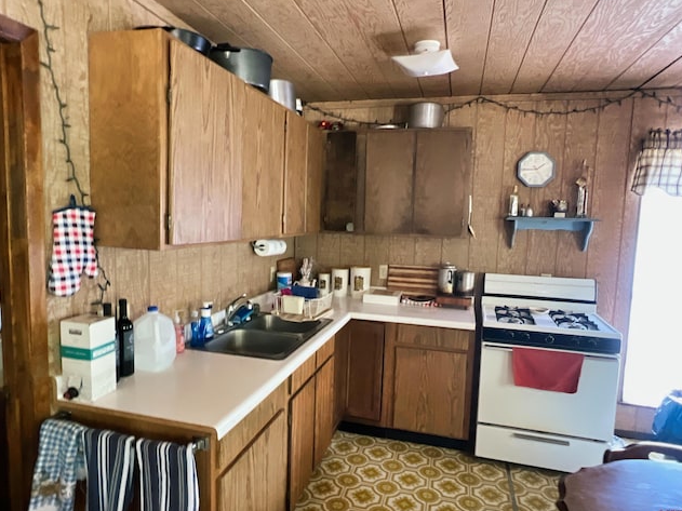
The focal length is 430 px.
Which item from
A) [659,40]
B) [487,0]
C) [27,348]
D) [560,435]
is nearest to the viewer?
[27,348]

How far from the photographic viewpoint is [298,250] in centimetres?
349

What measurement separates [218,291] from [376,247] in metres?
1.36

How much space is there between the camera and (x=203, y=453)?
129 cm

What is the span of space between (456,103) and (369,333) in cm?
174

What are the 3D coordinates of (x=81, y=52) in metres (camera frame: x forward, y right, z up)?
(1.47, -0.88, 0.69)

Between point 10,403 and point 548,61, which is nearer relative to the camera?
point 10,403

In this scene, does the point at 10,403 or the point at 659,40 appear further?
the point at 659,40

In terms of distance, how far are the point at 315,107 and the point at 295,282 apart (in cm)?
137

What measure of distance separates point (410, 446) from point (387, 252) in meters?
1.37

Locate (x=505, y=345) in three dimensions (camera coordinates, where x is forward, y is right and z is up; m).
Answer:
(2.53, 0.96, -0.53)

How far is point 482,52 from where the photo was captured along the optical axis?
224 cm

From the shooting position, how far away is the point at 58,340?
4.72 feet

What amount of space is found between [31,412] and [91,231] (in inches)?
24.1

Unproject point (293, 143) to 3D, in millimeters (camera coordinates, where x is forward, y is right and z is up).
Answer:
(2494, -275, 649)

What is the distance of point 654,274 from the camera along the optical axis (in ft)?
9.53

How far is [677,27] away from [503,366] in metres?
1.85

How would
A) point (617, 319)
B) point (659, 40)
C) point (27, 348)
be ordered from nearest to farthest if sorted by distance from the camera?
point (27, 348), point (659, 40), point (617, 319)

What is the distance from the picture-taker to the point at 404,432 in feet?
9.35

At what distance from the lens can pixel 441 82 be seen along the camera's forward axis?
2768 mm

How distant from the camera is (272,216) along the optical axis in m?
2.31

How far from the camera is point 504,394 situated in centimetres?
255

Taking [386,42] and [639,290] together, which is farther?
[639,290]
